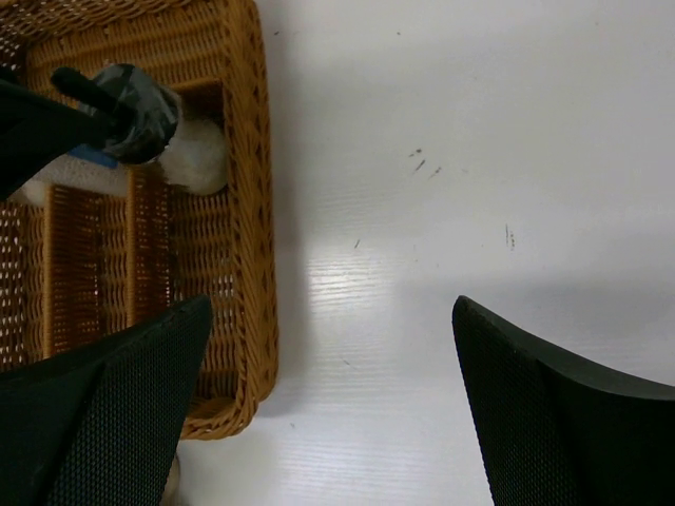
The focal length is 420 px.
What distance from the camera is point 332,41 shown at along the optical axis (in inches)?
14.07

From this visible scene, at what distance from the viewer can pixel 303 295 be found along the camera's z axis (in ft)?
1.146

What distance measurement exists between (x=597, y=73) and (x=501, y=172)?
0.324ft

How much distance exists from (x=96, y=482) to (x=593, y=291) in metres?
0.311

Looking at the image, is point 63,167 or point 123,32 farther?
point 123,32

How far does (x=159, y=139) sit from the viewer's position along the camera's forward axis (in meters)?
0.270

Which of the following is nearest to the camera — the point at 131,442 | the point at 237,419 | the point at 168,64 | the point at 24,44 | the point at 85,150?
the point at 131,442

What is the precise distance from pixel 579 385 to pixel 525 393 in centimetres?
1.9

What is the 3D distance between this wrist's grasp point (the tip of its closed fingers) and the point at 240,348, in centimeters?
16.9

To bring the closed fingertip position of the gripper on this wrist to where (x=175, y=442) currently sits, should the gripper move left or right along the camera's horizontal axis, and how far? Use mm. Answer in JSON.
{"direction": "left", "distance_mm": 43}

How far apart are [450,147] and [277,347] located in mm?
215

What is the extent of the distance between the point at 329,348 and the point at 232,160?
16.7 centimetres

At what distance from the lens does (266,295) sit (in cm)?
33.5

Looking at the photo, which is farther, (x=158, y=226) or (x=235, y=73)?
(x=158, y=226)

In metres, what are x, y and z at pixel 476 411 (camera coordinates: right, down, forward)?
(0.038, 0.047, 0.121)

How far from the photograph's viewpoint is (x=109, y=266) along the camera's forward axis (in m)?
0.392

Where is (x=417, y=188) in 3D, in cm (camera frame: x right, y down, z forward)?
(5.6, -4.9, 33.1)

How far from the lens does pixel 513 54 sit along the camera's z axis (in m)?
0.318

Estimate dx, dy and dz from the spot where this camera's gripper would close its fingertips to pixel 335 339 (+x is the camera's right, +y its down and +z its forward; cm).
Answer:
(-0.3, 5.5, 19.1)

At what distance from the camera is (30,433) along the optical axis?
0.065 m

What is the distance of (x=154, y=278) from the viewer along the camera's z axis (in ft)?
1.139

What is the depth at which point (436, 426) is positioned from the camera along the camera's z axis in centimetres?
31.6

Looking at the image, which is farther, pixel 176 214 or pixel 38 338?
pixel 38 338

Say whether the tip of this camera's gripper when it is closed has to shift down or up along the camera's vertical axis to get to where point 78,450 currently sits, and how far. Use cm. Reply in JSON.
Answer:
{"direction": "down", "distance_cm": 1.8}

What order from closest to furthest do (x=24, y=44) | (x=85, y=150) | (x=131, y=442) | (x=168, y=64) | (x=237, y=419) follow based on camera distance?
(x=131, y=442)
(x=237, y=419)
(x=85, y=150)
(x=168, y=64)
(x=24, y=44)

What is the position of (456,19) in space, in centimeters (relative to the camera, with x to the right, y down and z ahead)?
(8.8, -18.6, 33.1)

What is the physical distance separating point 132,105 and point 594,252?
1.080 feet
